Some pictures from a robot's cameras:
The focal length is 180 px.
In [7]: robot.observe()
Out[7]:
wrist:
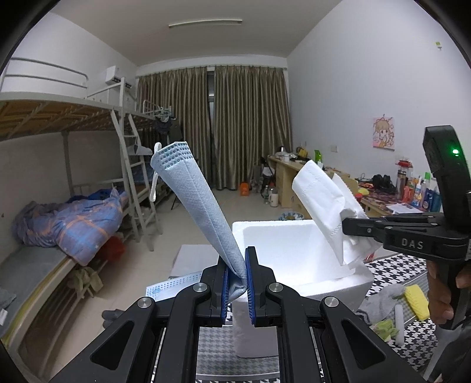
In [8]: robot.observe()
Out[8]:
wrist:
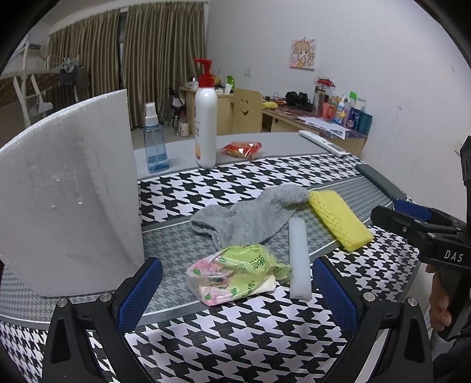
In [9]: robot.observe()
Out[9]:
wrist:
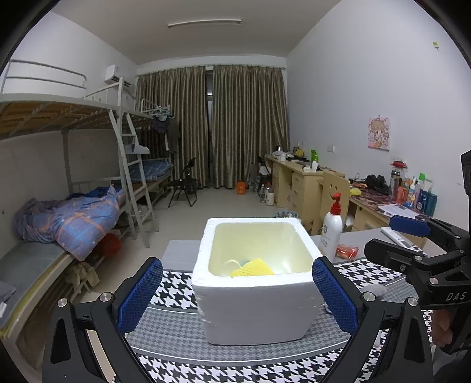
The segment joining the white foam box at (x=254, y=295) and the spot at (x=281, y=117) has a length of 13.0 ft.
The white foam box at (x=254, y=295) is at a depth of 0.6 ft.
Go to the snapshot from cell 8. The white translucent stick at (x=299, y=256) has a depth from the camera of 0.6 ft.
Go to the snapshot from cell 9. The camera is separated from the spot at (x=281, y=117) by 11.4 ft.
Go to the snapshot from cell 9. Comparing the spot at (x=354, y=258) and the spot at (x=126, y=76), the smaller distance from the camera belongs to the spot at (x=354, y=258).
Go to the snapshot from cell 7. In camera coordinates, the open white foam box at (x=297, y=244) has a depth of 1.0 ft.
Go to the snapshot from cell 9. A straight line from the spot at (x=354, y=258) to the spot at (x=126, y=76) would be 14.4 ft long.
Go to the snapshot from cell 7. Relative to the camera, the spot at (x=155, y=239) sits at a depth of 6.4 ft.
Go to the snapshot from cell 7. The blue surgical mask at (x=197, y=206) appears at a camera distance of 0.3 ft.
